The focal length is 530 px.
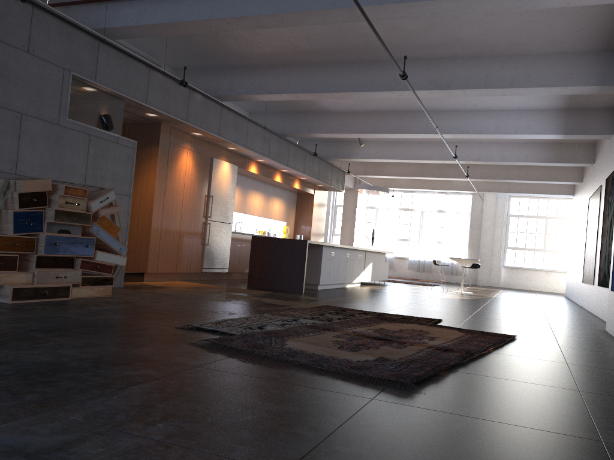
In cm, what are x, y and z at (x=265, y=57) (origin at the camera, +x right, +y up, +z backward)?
(-109, 312, -897)

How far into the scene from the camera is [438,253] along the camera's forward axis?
22.5 m

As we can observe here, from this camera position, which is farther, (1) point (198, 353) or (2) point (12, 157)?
(2) point (12, 157)

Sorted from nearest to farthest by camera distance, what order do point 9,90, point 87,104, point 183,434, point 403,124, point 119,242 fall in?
point 183,434
point 9,90
point 119,242
point 87,104
point 403,124

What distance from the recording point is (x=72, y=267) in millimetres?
5977

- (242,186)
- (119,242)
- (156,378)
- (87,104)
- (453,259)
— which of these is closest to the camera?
(156,378)

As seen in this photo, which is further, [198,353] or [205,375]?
[198,353]

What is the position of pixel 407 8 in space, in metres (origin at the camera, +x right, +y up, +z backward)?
(0.84, 2.52, -5.74)

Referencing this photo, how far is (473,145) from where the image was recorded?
543 inches

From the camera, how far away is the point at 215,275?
36.2 feet

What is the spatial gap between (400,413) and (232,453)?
0.98 meters

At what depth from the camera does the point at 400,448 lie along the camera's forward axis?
6.97 feet

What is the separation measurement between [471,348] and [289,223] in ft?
36.4

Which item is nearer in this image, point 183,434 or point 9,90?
point 183,434

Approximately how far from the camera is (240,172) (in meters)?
12.2

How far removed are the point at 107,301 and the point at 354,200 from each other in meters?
15.4

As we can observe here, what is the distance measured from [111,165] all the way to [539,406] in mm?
6371

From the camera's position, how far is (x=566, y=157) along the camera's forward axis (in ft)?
42.7

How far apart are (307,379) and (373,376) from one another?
409 mm

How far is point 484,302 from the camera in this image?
1129cm

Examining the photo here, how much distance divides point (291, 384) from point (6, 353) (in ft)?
5.58

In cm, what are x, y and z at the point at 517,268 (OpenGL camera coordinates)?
(756, -107, -2140)

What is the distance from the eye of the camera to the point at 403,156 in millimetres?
14430
